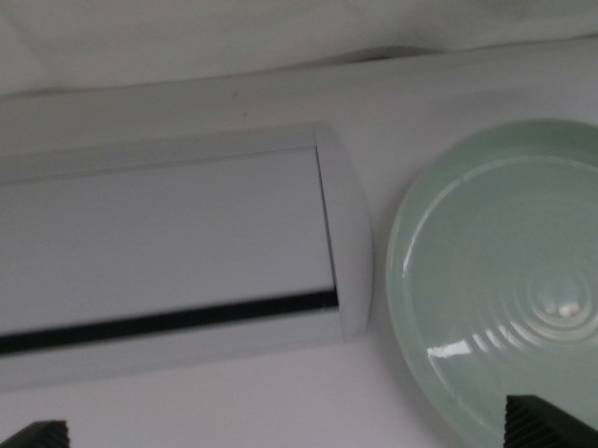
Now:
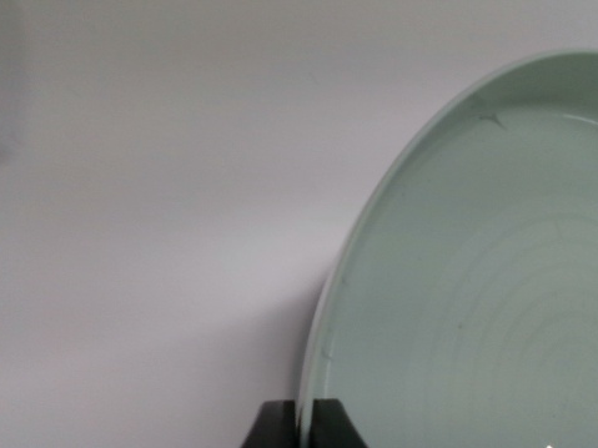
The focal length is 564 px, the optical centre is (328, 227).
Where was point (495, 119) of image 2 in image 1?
moved
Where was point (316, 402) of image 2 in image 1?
on the gripper
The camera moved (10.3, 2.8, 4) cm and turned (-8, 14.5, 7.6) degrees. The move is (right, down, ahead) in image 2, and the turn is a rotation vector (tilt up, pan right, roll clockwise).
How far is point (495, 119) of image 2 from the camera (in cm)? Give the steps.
In image 1: it moved, so can't triangulate
Depth by eye ≈ 14.0 cm
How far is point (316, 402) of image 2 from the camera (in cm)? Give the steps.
In image 1: it moves with the camera, so can't triangulate
Depth by eye ≈ 9.6 cm
